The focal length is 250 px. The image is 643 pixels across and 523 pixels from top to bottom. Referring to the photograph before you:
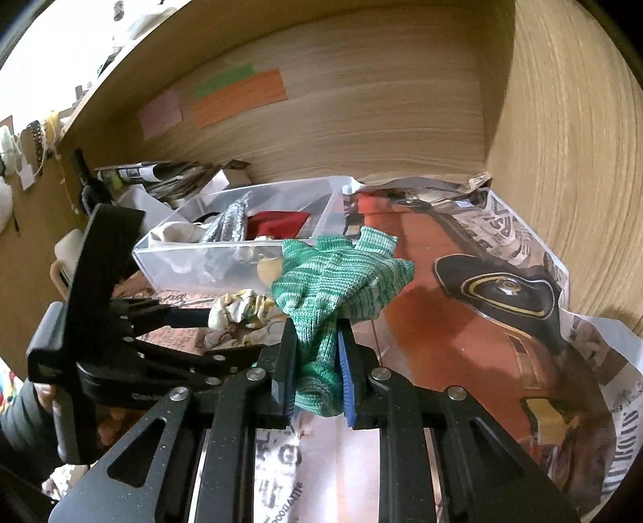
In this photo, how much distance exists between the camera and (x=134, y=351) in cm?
10.7

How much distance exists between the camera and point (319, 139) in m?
0.380

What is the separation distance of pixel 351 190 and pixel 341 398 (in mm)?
373

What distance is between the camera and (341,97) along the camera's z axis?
32.6 cm

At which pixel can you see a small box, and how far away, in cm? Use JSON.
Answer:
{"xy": [232, 179], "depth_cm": 40.8}

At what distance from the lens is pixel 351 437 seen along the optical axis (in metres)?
0.120

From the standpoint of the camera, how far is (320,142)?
38.4cm

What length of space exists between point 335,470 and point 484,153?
443 mm

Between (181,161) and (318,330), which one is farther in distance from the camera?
(181,161)

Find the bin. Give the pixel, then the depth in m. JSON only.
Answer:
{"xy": [225, 250], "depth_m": 0.217}

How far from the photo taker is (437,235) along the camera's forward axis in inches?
11.00

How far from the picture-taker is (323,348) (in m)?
0.103

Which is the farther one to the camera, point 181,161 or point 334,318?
point 181,161

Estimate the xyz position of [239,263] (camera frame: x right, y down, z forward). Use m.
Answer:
(-0.071, -0.002, 0.226)

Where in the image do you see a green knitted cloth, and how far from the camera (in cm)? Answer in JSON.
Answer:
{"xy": [337, 277], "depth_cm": 11.5}

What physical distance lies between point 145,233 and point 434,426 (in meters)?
0.494

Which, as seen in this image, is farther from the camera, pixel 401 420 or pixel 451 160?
pixel 451 160

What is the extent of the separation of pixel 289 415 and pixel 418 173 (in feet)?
1.327

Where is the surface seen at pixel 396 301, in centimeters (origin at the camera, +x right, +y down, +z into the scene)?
(7.2, 3.2, 21.2)

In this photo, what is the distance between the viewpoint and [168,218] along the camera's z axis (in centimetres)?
32.0
